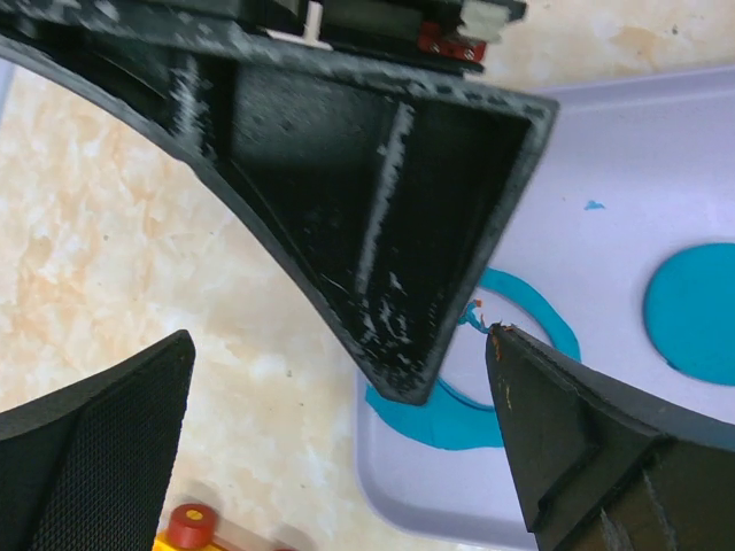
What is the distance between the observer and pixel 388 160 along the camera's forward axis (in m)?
0.10

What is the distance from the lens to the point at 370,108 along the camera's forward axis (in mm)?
94

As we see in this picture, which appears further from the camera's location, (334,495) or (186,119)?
(334,495)

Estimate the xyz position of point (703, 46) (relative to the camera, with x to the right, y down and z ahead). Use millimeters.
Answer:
(158, -108, 238)

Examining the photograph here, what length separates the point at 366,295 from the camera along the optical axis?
11.5 centimetres

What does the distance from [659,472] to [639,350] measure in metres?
0.18

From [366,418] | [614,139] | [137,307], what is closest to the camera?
[614,139]

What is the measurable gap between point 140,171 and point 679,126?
1.035 feet

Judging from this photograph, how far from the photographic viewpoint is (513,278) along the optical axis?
0.820ft

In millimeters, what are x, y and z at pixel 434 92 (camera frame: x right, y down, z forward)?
(11, -29, 80)

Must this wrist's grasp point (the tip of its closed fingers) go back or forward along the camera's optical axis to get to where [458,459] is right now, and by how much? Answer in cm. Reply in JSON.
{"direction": "forward", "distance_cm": 10.6}

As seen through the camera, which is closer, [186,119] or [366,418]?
[186,119]

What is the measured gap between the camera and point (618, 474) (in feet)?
0.27

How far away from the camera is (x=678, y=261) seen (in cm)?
22.9

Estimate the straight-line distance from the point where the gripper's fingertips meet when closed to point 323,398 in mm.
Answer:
143

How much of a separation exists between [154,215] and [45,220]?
0.10m

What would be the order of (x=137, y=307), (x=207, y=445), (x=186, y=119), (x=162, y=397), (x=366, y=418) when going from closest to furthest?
1. (x=186, y=119)
2. (x=162, y=397)
3. (x=366, y=418)
4. (x=207, y=445)
5. (x=137, y=307)

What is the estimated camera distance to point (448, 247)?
4.20 inches

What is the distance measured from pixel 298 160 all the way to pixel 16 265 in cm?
36.4

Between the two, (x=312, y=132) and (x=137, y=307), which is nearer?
(x=312, y=132)

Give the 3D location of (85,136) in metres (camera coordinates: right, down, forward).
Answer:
(-0.205, -0.101, 0.350)

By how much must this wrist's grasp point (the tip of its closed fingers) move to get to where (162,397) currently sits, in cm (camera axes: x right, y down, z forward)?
(-4.2, 1.0, -3.3)

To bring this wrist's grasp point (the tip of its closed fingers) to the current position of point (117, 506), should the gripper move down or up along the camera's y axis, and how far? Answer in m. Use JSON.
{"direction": "down", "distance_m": 0.025}

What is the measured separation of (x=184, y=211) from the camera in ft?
1.05

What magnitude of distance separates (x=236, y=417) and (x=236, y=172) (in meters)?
0.23

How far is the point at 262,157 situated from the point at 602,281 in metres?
0.20

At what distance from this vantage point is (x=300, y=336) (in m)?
0.29
